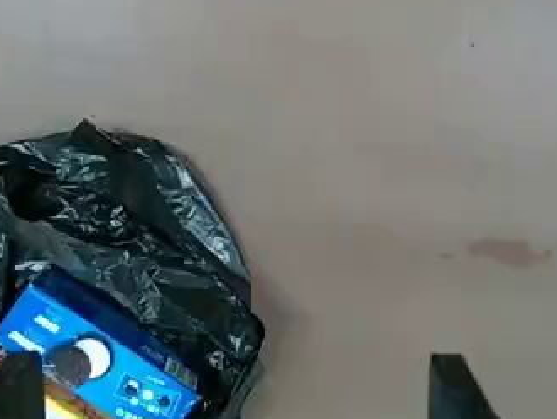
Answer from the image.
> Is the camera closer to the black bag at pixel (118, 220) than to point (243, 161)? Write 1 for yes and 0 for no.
1
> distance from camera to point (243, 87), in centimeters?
Roughly 57.3 cm
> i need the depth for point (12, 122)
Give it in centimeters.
Roughly 57.2 cm
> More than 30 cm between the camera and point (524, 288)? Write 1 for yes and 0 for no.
1
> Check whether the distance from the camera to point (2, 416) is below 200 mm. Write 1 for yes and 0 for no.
1
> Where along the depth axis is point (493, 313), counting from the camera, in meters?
Roughly 0.627 m
